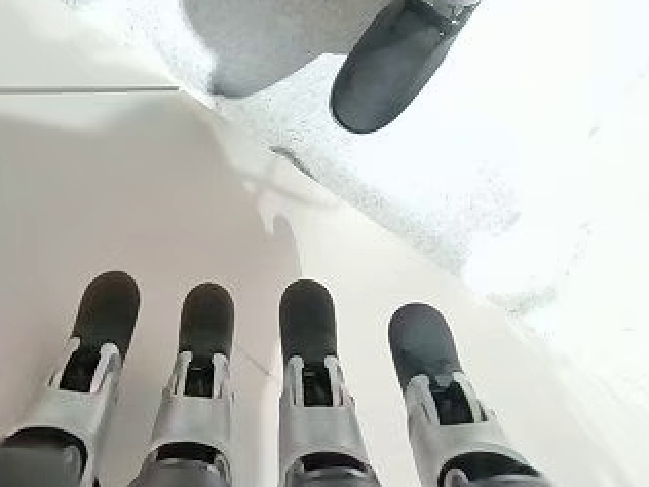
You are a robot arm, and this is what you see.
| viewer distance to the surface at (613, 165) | 22.9 inches |
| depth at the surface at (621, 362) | 24.2 inches |
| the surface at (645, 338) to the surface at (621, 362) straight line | 1.2 inches |
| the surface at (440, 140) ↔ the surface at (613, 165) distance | 5.5 inches |
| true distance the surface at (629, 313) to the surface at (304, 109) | 13.5 inches |
